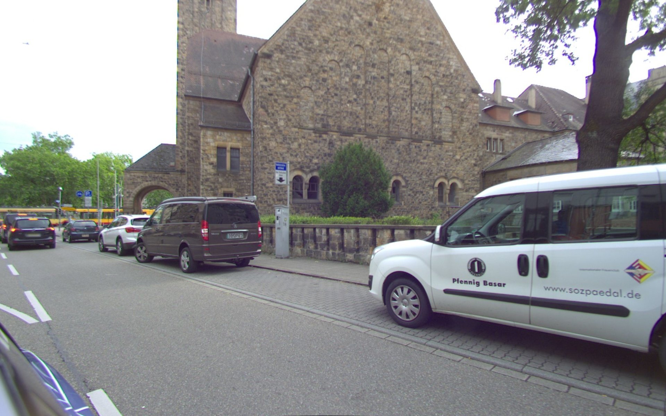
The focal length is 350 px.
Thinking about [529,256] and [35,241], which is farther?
[35,241]

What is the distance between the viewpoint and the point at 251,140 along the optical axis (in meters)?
21.9

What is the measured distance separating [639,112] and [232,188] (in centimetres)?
1899

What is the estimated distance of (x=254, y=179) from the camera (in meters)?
21.8

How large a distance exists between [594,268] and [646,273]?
1.10ft

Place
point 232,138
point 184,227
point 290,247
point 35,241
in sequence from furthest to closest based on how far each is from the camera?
point 232,138
point 35,241
point 290,247
point 184,227

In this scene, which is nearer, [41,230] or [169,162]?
[41,230]

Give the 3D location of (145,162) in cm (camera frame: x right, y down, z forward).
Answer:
(-2178, -520, 4138)

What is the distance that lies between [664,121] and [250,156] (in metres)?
18.9

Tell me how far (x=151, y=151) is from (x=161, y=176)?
4355 mm

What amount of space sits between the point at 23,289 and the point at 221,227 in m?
4.23

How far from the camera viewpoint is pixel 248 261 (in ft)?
32.3

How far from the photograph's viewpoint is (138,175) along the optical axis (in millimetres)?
39958

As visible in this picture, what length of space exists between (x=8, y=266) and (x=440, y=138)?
2348 cm

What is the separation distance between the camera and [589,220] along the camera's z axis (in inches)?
122

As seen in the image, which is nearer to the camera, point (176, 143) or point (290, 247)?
point (290, 247)

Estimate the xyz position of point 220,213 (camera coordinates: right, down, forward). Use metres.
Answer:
(-2.77, 0.16, 8.88)

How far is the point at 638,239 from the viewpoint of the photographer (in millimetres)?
2849

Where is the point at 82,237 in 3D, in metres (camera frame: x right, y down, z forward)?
(-15.44, 1.89, 21.72)

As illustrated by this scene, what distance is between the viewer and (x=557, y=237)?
3248 millimetres

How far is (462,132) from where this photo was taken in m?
25.3

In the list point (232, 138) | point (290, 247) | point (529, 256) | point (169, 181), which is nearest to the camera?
point (529, 256)

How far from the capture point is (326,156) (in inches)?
841
